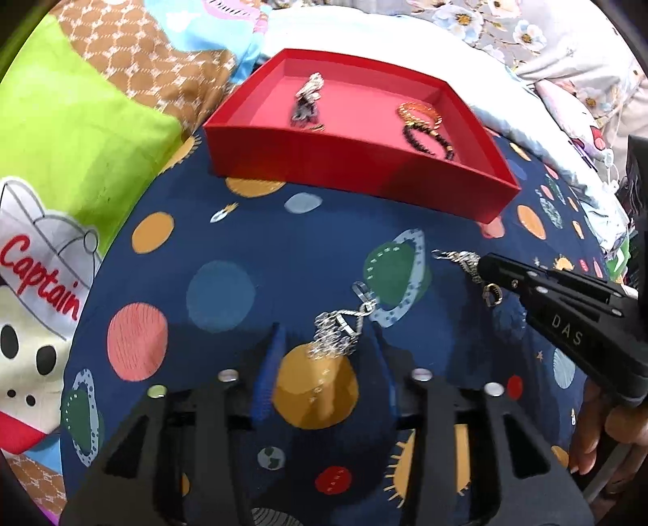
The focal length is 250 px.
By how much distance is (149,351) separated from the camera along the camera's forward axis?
0.363 feet

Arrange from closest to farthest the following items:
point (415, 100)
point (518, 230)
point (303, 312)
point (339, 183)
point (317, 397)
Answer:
point (317, 397) → point (303, 312) → point (339, 183) → point (518, 230) → point (415, 100)

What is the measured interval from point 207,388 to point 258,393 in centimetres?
1.6

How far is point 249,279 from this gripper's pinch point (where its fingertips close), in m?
0.051

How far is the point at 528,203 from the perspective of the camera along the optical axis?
0.225 meters

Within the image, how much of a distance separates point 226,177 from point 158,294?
0.336 ft

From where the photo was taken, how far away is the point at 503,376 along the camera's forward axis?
0.422 ft

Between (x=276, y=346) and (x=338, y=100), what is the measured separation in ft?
0.930

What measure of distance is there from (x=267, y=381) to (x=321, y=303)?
0.213 ft

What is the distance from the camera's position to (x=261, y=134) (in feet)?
0.461

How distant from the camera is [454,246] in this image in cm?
17.1

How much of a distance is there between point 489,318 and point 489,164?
14.2cm

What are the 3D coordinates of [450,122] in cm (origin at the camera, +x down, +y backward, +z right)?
(-18.0, -25.3, 16.2)

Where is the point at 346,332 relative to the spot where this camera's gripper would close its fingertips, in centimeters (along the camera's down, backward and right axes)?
(0.3, -0.3, 1.3)

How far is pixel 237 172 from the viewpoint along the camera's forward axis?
172mm

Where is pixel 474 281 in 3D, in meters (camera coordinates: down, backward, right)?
(0.013, -0.160, 0.111)

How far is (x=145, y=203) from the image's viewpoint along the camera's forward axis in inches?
6.22

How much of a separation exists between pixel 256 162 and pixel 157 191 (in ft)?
0.291

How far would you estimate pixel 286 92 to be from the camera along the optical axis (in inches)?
10.01

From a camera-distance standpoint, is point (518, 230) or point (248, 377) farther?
point (518, 230)

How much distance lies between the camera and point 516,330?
0.481 feet

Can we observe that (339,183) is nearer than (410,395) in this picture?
No

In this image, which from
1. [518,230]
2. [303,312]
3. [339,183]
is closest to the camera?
[303,312]

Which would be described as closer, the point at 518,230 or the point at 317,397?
the point at 317,397

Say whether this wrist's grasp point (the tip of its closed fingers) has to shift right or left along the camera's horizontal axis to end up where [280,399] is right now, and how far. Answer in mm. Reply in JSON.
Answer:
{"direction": "left", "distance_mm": 22}

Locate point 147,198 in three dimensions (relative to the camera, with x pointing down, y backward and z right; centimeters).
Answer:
(-5.2, -16.0, -14.3)

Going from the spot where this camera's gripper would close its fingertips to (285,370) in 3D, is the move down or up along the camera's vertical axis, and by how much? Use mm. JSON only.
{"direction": "down", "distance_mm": 20}
